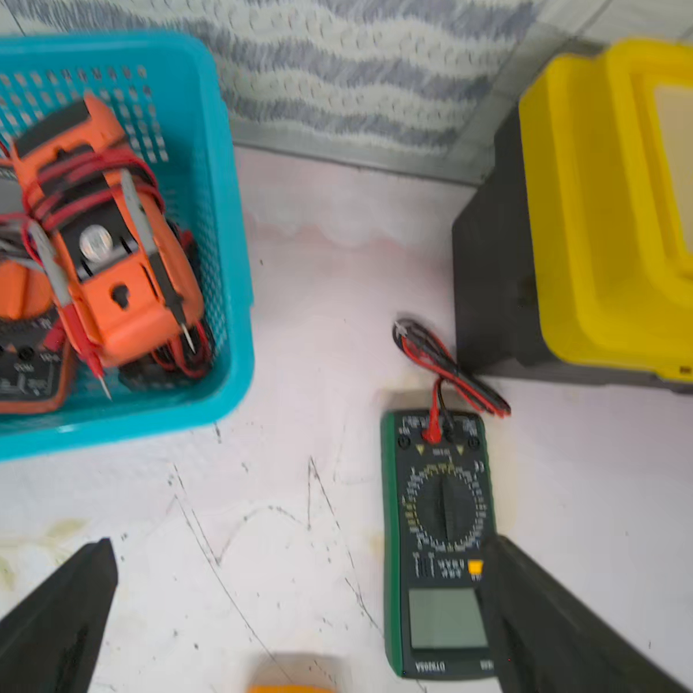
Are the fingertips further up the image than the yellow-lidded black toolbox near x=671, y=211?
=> no
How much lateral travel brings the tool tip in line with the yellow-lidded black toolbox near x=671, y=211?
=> 17.5 cm to the right
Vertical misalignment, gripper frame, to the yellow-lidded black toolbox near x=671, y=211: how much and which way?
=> 5.7 cm up
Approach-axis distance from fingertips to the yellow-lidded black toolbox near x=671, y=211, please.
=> 12.4 cm
